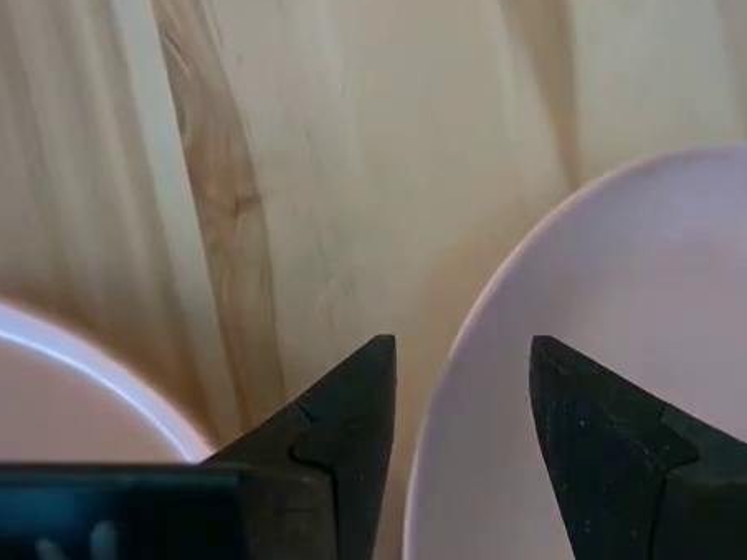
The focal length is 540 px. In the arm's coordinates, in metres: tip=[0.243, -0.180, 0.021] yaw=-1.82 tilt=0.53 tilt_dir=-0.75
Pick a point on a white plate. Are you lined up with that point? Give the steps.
White plate: pixel (727, 271)
Spot straight below the gripper: (424, 353)
Error right in the image ≈ 0.095 m
Error up in the image ≈ 0.023 m
Image right, in the arm's axes = (cos(yaw), sin(yaw)) = (cos(-1.82), sin(-1.82)) = (-0.247, -0.969)
Image up, in the arm's axes = (-sin(yaw), cos(yaw)) = (0.969, -0.247)
Move = error right × image right + error up × image up = 0.095 × (-0.247, -0.969) + 0.023 × (0.969, -0.247) = (-0.001, -0.098) m
Goal = tip + move = (0.243, -0.180) + (-0.001, -0.098) = (0.242, -0.278) m
Length of the move = √((-0.001)² + (-0.098)²) = 0.098 m
Lined up (within 0.02 m)? 0.098 ≥ 0.02, so no
